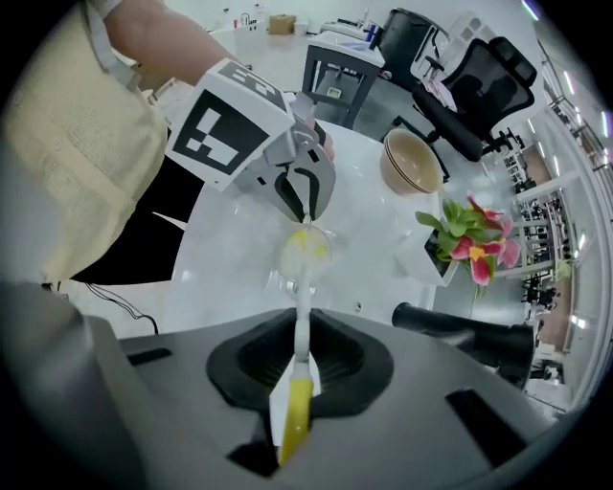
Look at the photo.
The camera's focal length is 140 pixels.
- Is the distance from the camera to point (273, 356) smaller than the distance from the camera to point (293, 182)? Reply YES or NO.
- YES
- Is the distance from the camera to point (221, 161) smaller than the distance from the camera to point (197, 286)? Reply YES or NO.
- YES
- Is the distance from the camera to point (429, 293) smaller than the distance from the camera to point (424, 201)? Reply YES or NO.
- YES
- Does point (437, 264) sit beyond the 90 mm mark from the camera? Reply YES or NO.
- YES
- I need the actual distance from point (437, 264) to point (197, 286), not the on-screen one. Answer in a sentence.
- As the crow flies, point (437, 264) to point (197, 286) is 313 mm.
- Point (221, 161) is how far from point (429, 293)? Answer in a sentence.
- As the crow flies, point (429, 293) to point (221, 161) is 324 mm.
